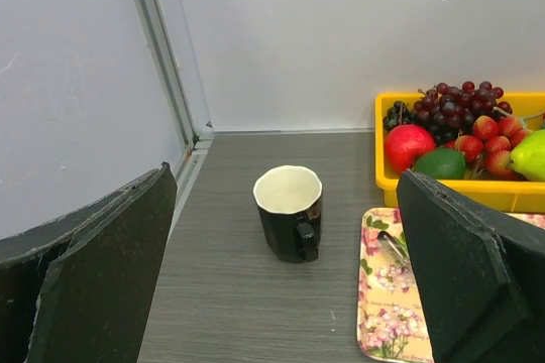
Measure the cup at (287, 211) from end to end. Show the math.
True size ≈ 12.1 cm
Edges: (287, 165), (287, 260)
Size in the image = 260 - 165 = 95 px
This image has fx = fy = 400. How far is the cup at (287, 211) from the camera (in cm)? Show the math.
Distance = focal length * true size / size in the image = 400 * 12.1 / 95 = 50.9 cm
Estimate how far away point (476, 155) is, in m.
0.58
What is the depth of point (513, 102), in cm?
68.6
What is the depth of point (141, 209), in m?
0.12
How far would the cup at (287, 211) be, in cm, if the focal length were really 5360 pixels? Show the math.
Distance = focal length * true size / size in the image = 5360 * 12.1 / 95 = 682.7 cm
